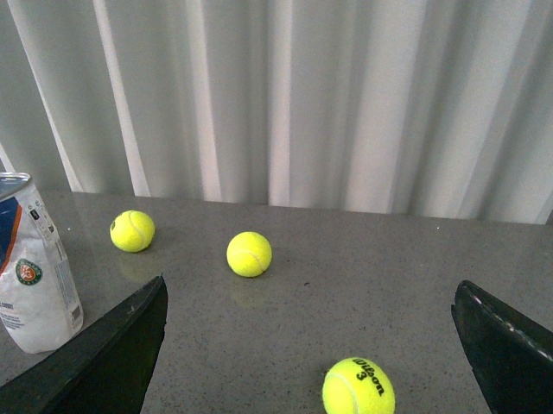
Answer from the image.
the can seen at column 34, row 270 horizontal side vs hand: left
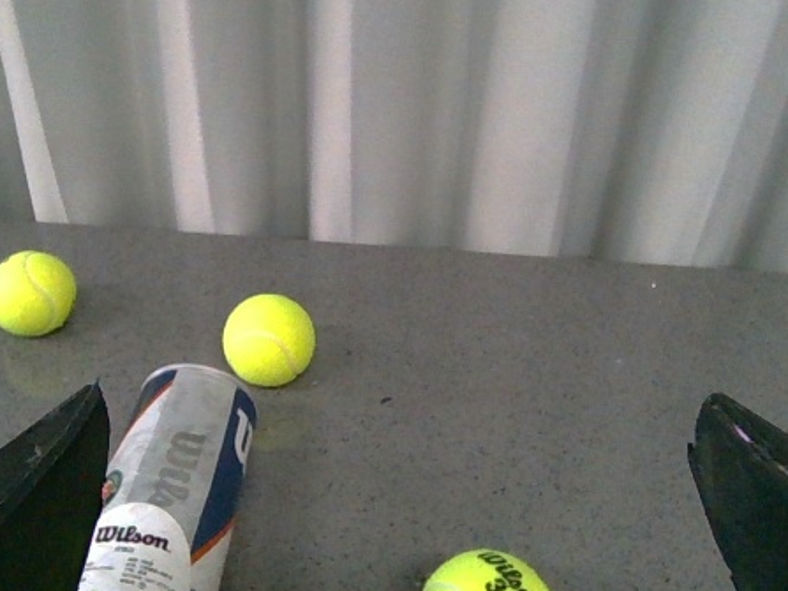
the tennis can seen at column 170, row 512 horizontal side vs hand: left
